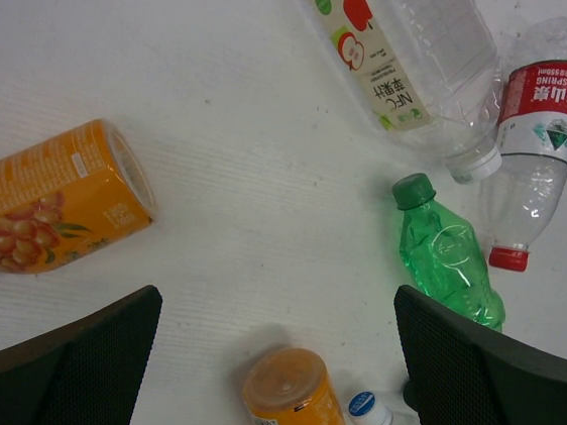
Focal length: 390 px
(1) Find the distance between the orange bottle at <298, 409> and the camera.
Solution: About 25.0 cm.
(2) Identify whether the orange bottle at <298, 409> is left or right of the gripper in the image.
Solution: Right.
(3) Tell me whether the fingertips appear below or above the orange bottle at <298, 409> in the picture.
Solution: Above.
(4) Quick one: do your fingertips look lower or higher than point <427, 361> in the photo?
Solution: Higher.
